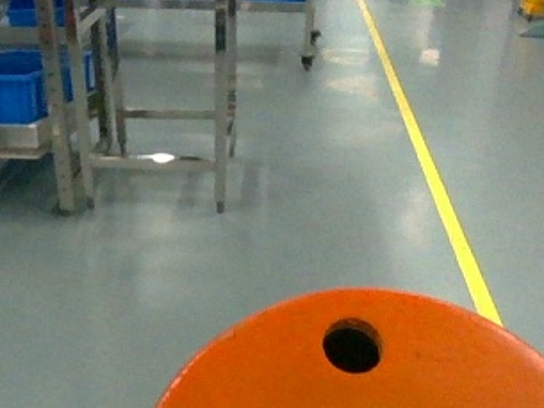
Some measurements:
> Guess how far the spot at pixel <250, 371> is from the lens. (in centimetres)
6.7 centimeters
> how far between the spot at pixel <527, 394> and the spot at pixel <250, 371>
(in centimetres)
2.6 centimeters
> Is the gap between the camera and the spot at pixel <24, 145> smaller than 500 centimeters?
yes
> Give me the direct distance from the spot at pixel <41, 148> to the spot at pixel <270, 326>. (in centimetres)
237.9 centimeters
